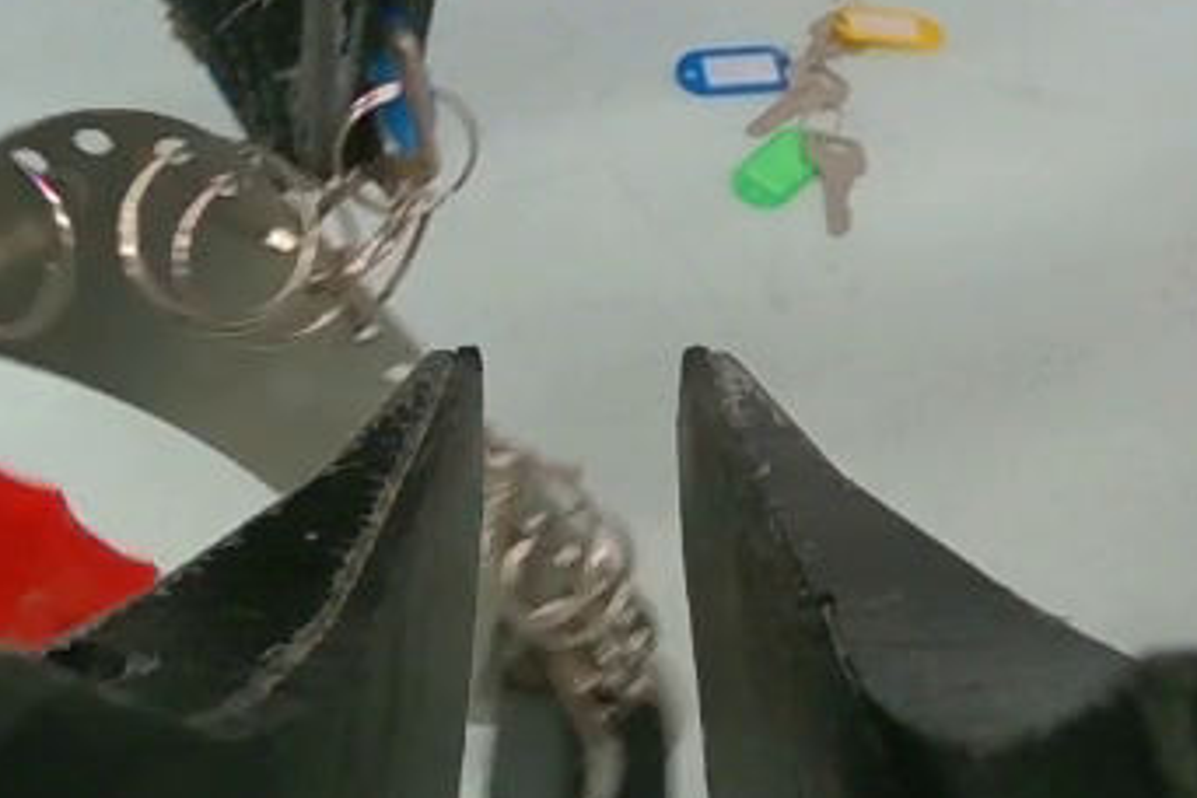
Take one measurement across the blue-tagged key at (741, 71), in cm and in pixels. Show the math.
True size ≈ 4.6 cm
Endpoints: (677, 71), (789, 71)
Size in the image = 789 − 677 = 112 px
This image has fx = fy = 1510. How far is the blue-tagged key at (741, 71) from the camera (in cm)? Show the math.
Depth = focal length × true size ÷ size in the image = 1510 × 4.6 ÷ 112 = 62.0 cm
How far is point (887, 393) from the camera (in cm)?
49.6
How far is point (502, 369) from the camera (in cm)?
49.1
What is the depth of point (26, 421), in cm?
45.9
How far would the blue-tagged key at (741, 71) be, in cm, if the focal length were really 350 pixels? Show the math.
Depth = focal length × true size ÷ size in the image = 350 × 4.6 ÷ 112 = 14.4 cm
